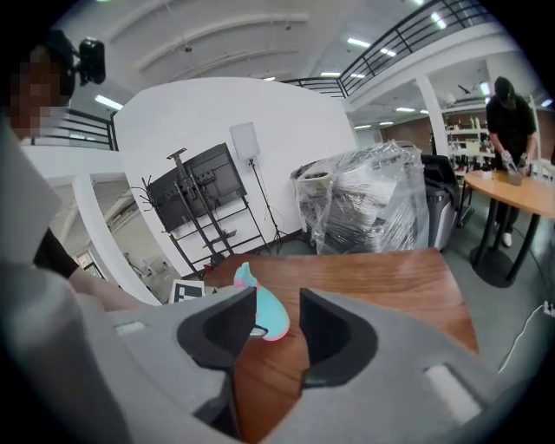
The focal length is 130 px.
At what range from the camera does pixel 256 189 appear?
1.679 metres

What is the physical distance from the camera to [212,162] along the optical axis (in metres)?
1.377

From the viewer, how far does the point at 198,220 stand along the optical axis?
1579 mm

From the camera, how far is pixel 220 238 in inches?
59.97

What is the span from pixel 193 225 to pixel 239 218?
2.092 feet

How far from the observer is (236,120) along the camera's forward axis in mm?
1424

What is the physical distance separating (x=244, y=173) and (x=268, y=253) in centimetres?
115.5

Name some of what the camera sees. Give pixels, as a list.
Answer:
- bottle [266,314]

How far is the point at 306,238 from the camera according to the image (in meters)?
1.787

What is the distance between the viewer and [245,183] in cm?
162.7

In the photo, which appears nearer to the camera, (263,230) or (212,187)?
(212,187)

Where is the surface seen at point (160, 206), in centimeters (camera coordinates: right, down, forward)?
(-147.9, -19.4, 131.7)

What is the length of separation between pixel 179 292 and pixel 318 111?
98.96 inches

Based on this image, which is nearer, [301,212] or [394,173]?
[394,173]

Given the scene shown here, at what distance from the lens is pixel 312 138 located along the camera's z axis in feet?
5.666

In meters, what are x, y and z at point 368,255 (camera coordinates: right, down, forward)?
(0.308, 0.115, 0.395)

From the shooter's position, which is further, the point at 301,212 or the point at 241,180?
the point at 241,180

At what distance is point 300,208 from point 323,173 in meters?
0.284
